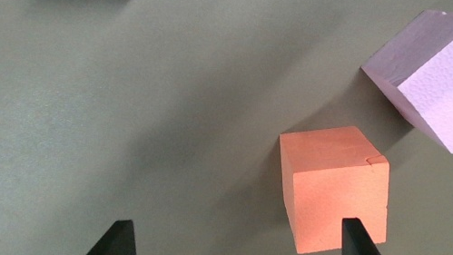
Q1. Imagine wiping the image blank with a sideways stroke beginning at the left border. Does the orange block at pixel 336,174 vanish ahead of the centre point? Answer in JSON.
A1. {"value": "no"}

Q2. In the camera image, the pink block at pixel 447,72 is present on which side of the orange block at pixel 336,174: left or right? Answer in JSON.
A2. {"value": "right"}

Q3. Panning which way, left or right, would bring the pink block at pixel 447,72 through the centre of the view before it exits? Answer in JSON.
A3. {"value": "right"}

